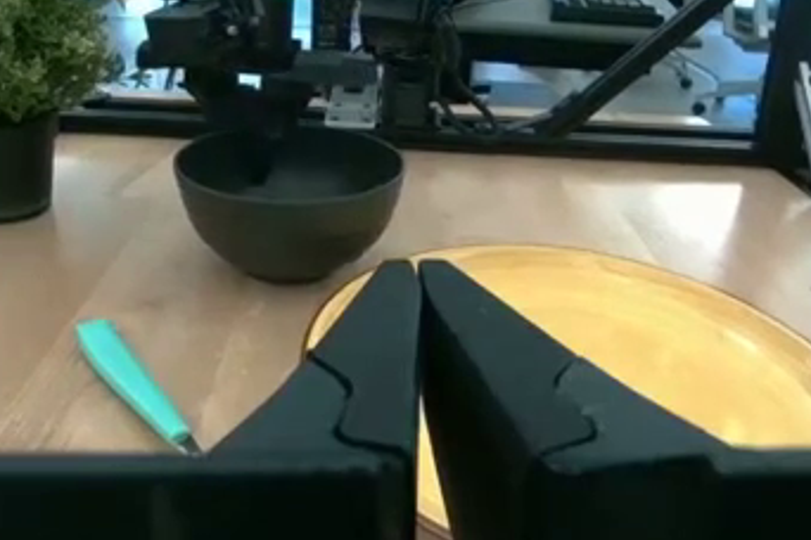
1. Is the breadth of the bowl smaller than 30 centimeters?
A) No
B) Yes
B)
2. What's the depth to the yellow plate?
A) 15.7 centimeters
B) 26.2 centimeters
C) 72.1 centimeters
D) 43.4 centimeters
D)
